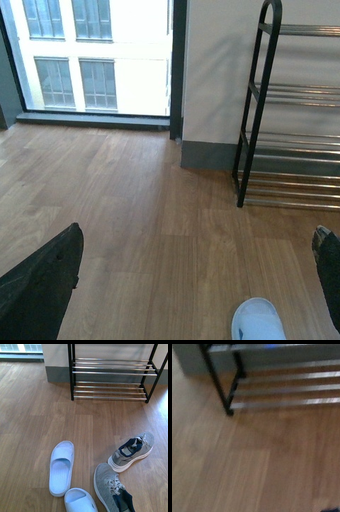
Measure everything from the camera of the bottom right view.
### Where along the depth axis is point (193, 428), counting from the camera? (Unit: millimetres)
About 929 mm from the camera.

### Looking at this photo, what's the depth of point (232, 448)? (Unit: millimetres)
I'd estimate 836 mm.

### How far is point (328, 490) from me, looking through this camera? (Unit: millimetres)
Its depth is about 670 mm.

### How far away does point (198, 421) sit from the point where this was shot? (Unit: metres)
That's 0.951 m.

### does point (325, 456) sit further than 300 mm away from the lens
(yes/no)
yes

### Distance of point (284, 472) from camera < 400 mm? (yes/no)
no

